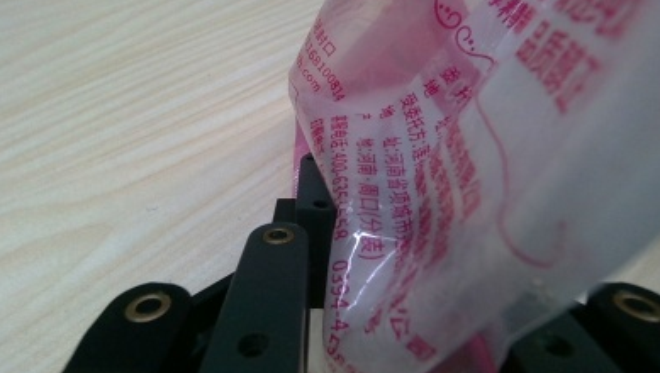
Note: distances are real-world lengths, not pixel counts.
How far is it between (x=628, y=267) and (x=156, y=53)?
235mm

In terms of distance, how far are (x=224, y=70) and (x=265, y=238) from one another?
0.454 ft

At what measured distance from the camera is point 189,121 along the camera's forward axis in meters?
0.17

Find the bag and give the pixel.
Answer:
(479, 163)

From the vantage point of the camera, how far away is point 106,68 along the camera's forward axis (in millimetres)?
182

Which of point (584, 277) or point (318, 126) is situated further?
point (318, 126)

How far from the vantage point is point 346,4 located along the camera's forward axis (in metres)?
0.10

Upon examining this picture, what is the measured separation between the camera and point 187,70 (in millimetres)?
186

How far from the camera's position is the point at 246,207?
0.475 feet

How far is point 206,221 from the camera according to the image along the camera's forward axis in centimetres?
14.0

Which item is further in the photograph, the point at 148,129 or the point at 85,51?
the point at 85,51

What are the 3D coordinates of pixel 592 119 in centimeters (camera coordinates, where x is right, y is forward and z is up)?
(3.4, 4.7, 0.9)

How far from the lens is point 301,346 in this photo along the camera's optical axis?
5.0 centimetres

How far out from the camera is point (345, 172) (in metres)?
0.09

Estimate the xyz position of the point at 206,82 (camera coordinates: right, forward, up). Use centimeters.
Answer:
(-6.2, 18.3, 5.2)

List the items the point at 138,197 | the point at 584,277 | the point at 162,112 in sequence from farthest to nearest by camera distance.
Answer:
the point at 162,112
the point at 138,197
the point at 584,277

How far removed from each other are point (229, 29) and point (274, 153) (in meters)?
0.10

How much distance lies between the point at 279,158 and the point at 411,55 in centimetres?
8.3
